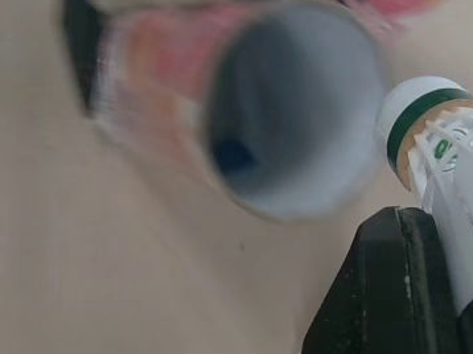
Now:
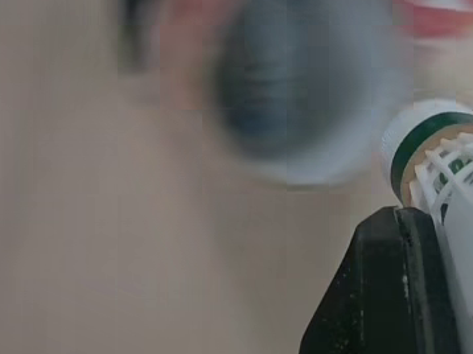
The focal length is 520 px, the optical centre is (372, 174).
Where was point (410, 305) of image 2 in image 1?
on the gripper
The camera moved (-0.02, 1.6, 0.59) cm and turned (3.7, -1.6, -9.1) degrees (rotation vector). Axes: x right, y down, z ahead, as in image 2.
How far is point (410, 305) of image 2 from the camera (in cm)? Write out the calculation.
Match in image 1: it moves with the camera, so can't triangulate
Estimated depth ≈ 6.4 cm
